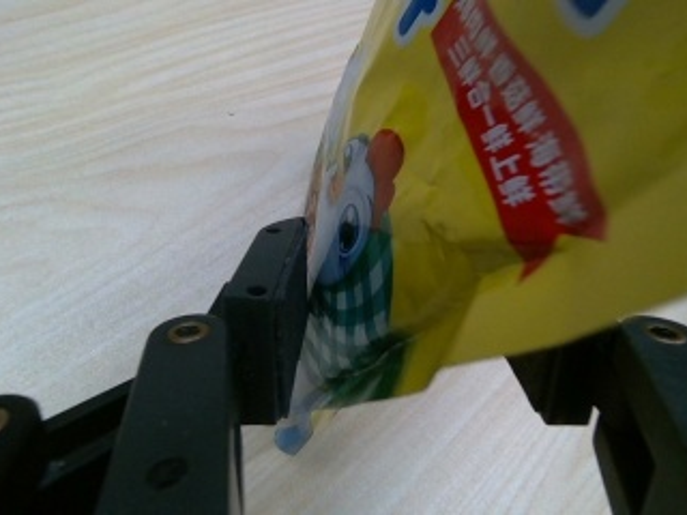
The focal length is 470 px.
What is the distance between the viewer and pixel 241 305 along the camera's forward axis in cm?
7.6

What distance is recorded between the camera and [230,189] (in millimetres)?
186

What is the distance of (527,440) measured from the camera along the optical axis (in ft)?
0.553

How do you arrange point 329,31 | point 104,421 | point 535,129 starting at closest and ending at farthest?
point 535,129
point 104,421
point 329,31

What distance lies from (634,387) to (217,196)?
0.155 meters

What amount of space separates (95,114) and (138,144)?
0.021 meters

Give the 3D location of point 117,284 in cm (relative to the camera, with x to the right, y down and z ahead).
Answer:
(-7.4, 0.9, 15.5)

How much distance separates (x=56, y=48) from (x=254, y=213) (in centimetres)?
10.9

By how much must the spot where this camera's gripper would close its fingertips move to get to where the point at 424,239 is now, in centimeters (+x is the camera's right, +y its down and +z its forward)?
(-0.5, -1.0, -5.5)

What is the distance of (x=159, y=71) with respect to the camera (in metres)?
0.206

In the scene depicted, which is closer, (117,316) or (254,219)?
(117,316)

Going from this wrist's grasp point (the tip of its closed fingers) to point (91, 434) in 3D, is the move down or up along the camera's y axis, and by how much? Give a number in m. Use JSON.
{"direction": "down", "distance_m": 0.017}

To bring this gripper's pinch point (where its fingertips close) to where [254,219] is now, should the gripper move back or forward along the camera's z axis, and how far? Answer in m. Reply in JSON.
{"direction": "forward", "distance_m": 0.070}

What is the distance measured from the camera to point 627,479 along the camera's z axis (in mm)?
64

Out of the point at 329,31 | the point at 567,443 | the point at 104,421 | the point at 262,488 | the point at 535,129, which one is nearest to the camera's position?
the point at 535,129

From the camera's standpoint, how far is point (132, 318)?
5.95 inches

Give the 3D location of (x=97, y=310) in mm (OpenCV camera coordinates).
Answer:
(-77, 16, 150)

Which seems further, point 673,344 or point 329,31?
point 329,31

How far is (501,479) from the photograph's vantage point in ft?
0.520

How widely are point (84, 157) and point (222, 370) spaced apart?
0.145 metres

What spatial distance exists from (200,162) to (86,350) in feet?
0.272

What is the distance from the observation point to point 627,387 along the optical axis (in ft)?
0.214

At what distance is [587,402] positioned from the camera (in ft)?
0.256

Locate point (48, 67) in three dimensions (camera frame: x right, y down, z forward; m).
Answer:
(-0.117, -0.076, 0.190)

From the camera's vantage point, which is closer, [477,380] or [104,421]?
[104,421]

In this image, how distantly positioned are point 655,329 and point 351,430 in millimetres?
106

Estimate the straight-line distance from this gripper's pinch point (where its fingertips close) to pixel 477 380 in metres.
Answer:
0.082
